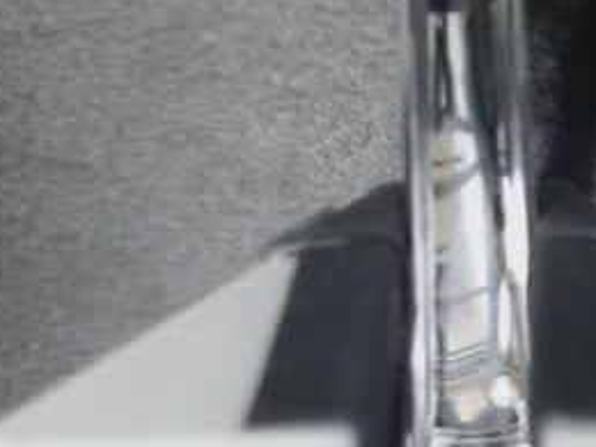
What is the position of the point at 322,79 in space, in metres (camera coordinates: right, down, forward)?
(0.003, -0.017, 0.173)

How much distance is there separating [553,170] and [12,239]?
78mm

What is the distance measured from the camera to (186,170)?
18.8 centimetres

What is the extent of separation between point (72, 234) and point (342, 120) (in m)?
0.046

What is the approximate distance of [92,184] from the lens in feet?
0.639

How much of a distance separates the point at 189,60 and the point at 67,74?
17 mm

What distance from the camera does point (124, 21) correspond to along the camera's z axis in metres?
0.179

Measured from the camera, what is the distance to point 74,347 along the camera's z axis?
0.213 m

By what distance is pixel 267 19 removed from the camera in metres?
0.171

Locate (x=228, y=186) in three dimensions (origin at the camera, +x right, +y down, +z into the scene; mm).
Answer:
(-9, -5, 187)

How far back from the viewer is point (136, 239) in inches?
7.78

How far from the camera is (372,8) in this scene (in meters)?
0.166

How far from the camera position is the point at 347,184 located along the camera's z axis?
0.180 m

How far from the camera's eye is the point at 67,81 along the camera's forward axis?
18.6 centimetres

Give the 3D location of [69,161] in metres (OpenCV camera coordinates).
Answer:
(-0.029, -0.008, 0.194)
